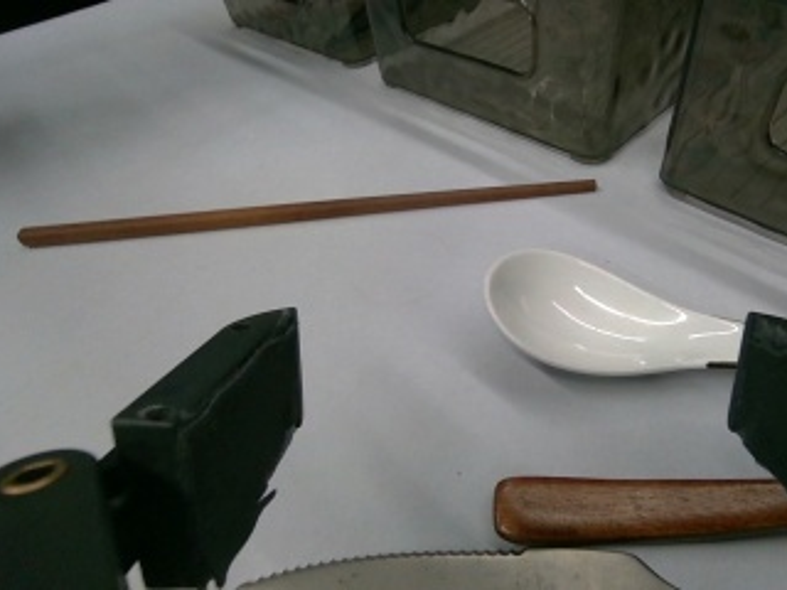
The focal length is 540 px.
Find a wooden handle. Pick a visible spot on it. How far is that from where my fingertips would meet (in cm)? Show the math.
Where the fingertips would meet: pixel (504, 326), depth ≈ 11.2 cm
Wooden handle: pixel (643, 507), depth ≈ 12.8 cm
Ahead = object depth - fingertip depth = 12.8 - 11.2 = 1.6 cm
Right of the fingertips ≈ 3.5 cm
Down from the fingertips ≈ 4.5 cm
Total distance = √(ahead² + right² + down²) = √(1.6² + 3.5² + 4.5²) = 5.9 cm
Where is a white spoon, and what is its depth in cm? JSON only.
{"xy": [593, 318], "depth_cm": 16.6}
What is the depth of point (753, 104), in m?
0.17
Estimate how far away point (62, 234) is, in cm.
23.7
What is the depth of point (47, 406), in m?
0.18
